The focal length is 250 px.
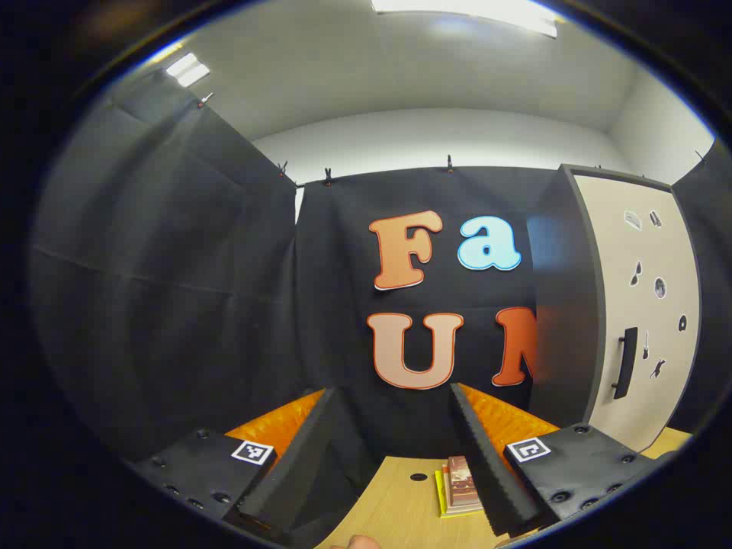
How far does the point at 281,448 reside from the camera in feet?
0.252

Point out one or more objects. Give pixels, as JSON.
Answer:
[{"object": "wooden table", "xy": [393, 510]}, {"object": "cabinet", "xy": [640, 304]}]

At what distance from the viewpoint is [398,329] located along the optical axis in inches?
32.02

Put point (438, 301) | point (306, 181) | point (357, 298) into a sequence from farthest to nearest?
point (306, 181) → point (357, 298) → point (438, 301)

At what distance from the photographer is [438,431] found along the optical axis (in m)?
0.685

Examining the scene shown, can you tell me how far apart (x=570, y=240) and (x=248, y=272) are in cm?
87.7

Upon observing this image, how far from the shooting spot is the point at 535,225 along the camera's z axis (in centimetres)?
55.6

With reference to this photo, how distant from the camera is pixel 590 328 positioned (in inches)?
11.11

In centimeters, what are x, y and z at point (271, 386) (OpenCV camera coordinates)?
(-32.9, 41.9, 69.7)

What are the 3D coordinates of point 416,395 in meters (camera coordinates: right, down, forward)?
(0.169, 0.483, 0.748)

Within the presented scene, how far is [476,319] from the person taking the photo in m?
0.731

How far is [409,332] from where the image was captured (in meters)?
0.800

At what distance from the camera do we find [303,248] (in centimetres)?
98.9

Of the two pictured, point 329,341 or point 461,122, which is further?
point 461,122

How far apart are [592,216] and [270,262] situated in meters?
0.934

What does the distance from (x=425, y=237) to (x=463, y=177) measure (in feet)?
1.260

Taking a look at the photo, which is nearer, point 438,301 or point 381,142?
point 438,301

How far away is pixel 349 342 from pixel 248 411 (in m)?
0.469
